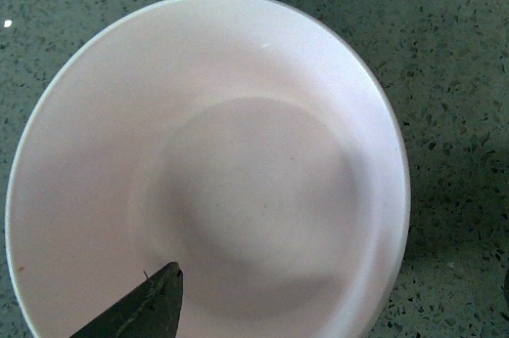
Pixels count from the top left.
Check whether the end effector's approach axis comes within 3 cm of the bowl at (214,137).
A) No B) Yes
A

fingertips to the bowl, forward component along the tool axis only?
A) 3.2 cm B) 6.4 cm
B

